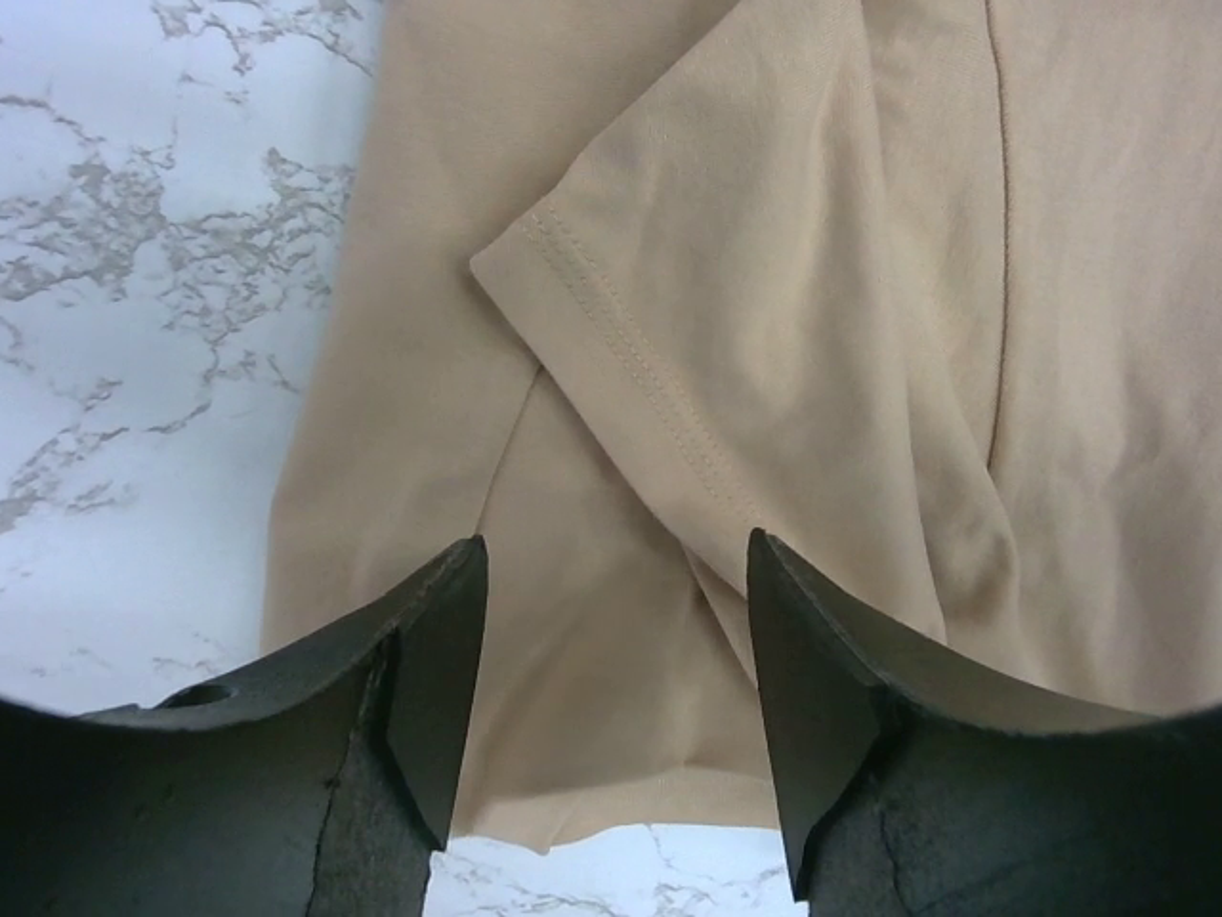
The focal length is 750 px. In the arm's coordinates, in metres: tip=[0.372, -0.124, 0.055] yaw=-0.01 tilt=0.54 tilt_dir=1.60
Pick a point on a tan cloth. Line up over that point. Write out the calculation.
Tan cloth: at (850, 277)
Spot straight below the gripper: (618, 490)
Offset right in the picture ~ 0.048 m
Offset up in the picture ~ 0.050 m
Picture right, in the arm's axes = (cos(yaw), sin(yaw)) = (cos(-0.01), sin(-0.01)) = (1.000, -0.010)
Picture up, in the arm's axes = (-sin(yaw), cos(yaw)) = (0.010, 1.000)
Move = offset right * picture right + offset up * picture up = 0.048 * (1.000, -0.010) + 0.050 * (0.010, 1.000) = (0.049, 0.050) m
Goal = tip + move = (0.372, -0.124) + (0.049, 0.050) = (0.421, -0.074) m
Length of the move = sqrt(0.049**2 + 0.050**2) = 0.070 m
Lined up to begin with (within 0.02 m)? 0.070 >= 0.02, so no
